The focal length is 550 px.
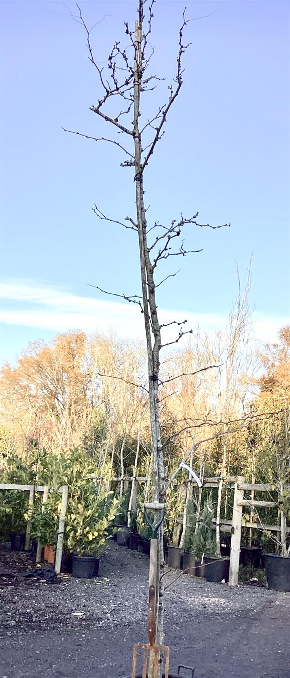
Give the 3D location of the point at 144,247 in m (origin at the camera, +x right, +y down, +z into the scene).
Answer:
(0.00, -0.46, 2.75)

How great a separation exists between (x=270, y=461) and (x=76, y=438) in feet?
42.7

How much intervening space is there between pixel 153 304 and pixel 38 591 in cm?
493

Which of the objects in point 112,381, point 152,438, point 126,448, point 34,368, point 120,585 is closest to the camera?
point 152,438

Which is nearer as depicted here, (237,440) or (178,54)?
(178,54)

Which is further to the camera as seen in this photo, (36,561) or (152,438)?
(36,561)

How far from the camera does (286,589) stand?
7.14 meters

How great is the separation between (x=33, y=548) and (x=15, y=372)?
21.6 m

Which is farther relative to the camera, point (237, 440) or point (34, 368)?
point (34, 368)

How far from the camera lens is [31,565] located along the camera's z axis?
7.95 m

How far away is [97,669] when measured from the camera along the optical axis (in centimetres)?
391

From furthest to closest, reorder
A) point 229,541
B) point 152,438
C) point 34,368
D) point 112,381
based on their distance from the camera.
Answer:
point 34,368
point 112,381
point 229,541
point 152,438

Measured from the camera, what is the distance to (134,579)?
7695 mm

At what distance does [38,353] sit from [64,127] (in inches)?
1120

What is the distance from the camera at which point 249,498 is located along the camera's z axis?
30.3 feet

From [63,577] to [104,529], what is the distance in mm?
804

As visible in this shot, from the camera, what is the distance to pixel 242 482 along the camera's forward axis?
312 inches

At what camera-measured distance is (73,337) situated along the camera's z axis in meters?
30.6

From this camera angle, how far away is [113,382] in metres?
19.6

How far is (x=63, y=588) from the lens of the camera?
6488 mm

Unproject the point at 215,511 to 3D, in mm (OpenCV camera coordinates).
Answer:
(1184, 2873, 9117)

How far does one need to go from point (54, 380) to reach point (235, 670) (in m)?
25.8

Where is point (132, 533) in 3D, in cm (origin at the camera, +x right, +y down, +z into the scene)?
(-25, 390, 1095)
